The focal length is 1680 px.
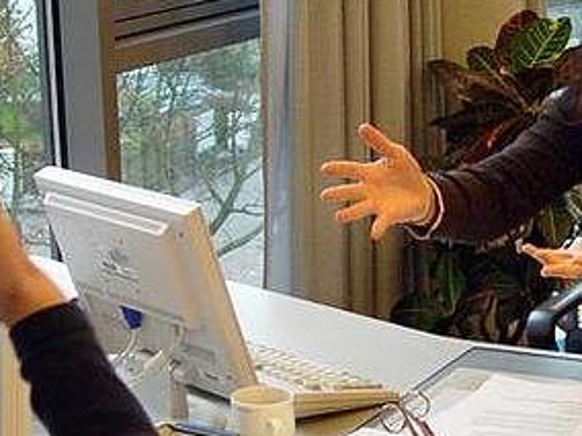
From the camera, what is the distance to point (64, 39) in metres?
3.42

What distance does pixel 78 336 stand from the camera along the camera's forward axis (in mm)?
1233

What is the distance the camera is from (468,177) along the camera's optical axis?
8.84ft

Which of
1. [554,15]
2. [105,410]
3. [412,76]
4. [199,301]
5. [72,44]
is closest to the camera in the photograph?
[105,410]

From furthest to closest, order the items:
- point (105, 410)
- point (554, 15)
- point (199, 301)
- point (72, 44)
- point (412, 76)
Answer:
point (554, 15) > point (412, 76) > point (72, 44) > point (199, 301) > point (105, 410)

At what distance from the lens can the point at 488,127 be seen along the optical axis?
13.1 ft

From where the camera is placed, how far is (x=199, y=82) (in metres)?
3.82

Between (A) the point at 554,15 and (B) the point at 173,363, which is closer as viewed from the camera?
(B) the point at 173,363

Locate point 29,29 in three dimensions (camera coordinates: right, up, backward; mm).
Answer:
(-529, 381, -3404)

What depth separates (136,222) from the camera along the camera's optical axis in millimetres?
2120

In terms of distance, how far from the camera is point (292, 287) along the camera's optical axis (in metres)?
3.82

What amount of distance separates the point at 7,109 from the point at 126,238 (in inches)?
50.2

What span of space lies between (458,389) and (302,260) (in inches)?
55.7

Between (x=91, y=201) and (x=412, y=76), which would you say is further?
(x=412, y=76)

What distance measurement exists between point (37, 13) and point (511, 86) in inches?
46.3

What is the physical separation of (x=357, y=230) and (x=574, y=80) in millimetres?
1216

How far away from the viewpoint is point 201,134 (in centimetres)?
384

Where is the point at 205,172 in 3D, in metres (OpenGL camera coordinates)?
(-0.20, 0.10, -3.86)

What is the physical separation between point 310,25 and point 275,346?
1.27 m

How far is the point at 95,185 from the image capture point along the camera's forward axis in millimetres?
2218

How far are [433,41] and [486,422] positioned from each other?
2.08 m

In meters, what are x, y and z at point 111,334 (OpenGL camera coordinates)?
(-0.25, -0.17, -2.37)

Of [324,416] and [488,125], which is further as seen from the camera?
[488,125]
